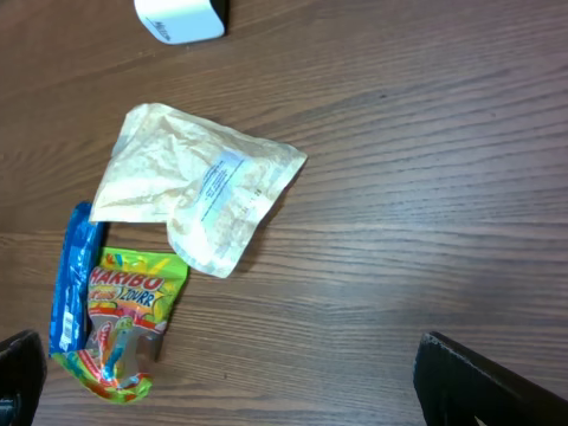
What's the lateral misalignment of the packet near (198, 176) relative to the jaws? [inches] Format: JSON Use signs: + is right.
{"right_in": -1.2}

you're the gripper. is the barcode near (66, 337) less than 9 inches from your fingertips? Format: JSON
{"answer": false}

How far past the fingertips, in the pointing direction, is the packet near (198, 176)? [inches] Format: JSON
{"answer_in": 11.1}

